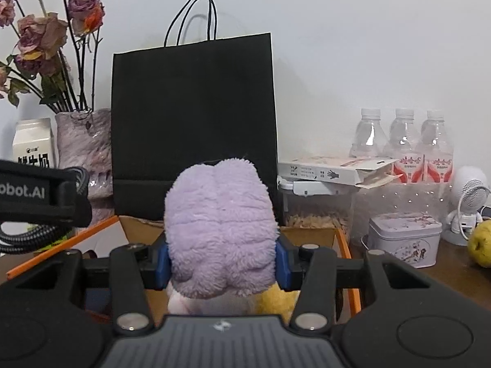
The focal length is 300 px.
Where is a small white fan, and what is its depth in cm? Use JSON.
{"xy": [470, 191], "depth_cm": 37.6}
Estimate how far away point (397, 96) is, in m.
0.452
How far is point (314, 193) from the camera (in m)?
0.390
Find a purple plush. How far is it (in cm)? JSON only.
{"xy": [221, 228], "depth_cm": 11.7}
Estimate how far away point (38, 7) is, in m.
0.565
